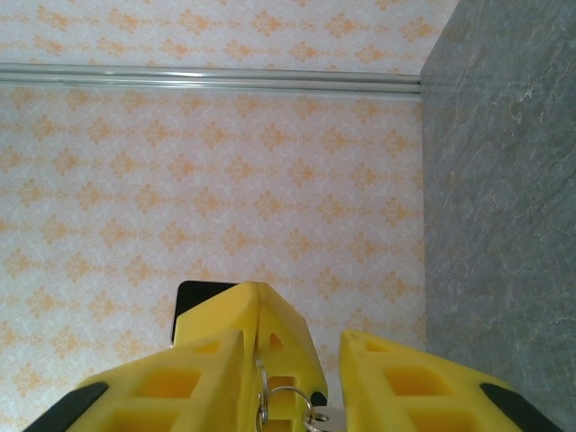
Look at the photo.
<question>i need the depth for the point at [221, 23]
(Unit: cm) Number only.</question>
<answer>59.1</answer>
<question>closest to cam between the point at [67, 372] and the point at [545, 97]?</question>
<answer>point at [545, 97]</answer>
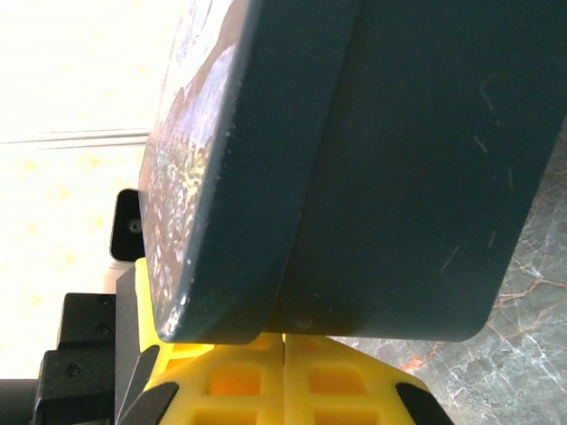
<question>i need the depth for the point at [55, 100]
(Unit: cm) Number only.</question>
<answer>67.6</answer>
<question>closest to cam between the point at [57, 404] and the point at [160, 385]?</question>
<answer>point at [160, 385]</answer>
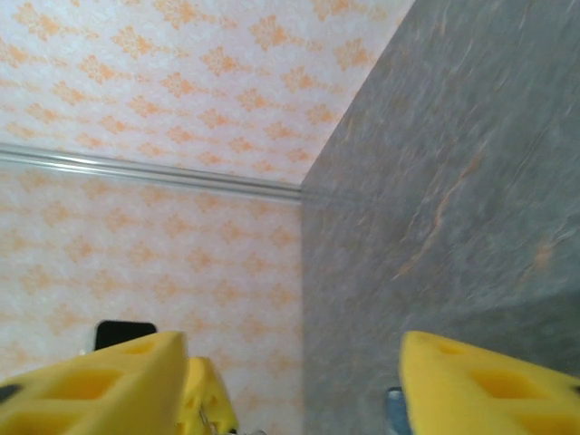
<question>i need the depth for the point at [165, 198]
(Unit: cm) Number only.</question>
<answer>82.0</answer>
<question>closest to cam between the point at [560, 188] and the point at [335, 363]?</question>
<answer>point at [560, 188]</answer>
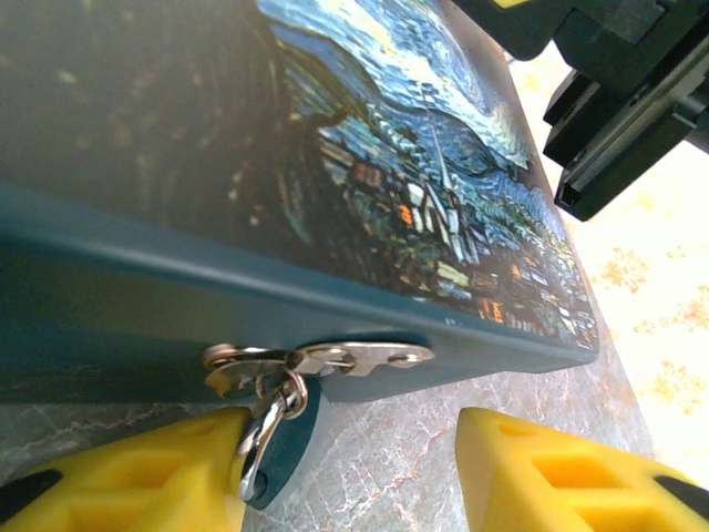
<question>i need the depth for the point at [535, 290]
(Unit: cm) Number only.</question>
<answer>9.4</answer>
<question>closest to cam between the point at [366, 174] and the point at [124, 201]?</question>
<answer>point at [124, 201]</answer>
